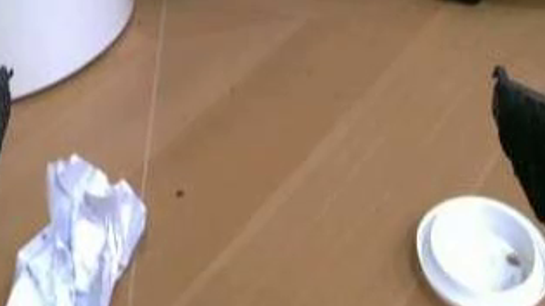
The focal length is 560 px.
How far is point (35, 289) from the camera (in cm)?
45.4
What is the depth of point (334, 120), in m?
0.597
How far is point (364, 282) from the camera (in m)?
0.451
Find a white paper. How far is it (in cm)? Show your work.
Location: (70, 267)
Endpoints: (18, 264), (112, 286)
Size in the image = √((112 − 18)² + (286 − 264)²) = 97 px
True size ≈ 8.2 cm
Depth = focal length × true size / size in the image = 560 × 8.2 / 97 = 47.3 cm
